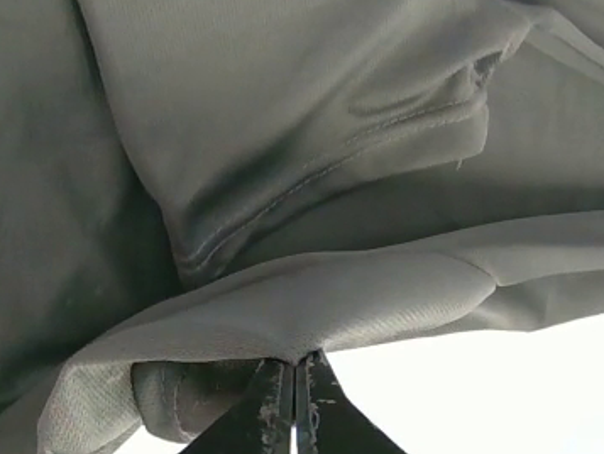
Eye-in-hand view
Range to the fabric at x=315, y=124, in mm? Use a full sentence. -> The camera is separated from the fabric at x=315, y=124 by 224 millimetres.
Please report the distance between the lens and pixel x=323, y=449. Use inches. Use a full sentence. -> Along the camera's viewing axis, pixel x=323, y=449 is 3.4 inches out.
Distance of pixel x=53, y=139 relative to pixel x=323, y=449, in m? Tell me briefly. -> Straight-line distance, pixel x=323, y=449 to pixel x=53, y=139: 0.128 metres.
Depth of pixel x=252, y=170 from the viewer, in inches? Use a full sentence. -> Relative to the camera, pixel x=252, y=170 sits at a depth of 8.6 inches.
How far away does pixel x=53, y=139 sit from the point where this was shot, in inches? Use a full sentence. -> Pixel x=53, y=139 is at a depth of 7.1 inches.
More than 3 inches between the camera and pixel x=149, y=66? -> Yes.
